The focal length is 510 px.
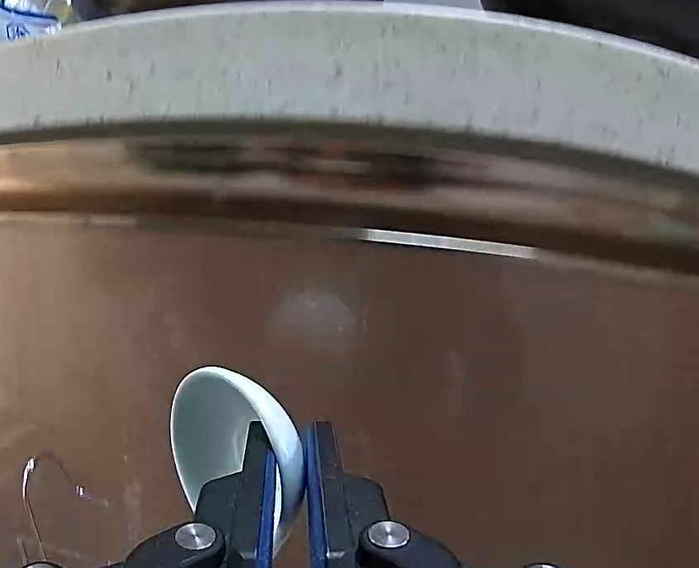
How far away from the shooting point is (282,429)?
0.11 meters

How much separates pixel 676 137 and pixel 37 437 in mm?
301

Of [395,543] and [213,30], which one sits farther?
[213,30]

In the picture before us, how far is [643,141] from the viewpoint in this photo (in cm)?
15.3

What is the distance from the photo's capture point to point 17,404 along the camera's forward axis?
0.20m

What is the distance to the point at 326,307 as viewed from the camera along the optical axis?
0.18 meters

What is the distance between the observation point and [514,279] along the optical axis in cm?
17.0

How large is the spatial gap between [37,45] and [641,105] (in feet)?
0.78

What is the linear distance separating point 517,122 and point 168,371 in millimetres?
158

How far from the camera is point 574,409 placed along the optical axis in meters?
0.18

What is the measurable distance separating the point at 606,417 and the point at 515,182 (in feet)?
0.31

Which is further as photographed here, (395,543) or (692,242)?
(692,242)

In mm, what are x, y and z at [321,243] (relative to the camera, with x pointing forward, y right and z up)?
(175, -10, 14)

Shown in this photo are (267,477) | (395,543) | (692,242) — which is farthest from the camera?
(692,242)

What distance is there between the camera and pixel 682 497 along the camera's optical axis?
0.18 metres

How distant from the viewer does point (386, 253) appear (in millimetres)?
173

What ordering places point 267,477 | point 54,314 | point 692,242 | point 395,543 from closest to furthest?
point 395,543, point 267,477, point 692,242, point 54,314

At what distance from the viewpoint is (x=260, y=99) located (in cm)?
16.4

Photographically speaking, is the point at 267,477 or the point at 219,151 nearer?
the point at 267,477

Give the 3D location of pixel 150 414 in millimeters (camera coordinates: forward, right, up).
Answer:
(193, -81, -54)

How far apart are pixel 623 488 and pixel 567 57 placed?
0.17 m

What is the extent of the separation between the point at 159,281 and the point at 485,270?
0.391ft

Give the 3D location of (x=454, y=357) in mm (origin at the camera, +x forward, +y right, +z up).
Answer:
(177, 38, -26)
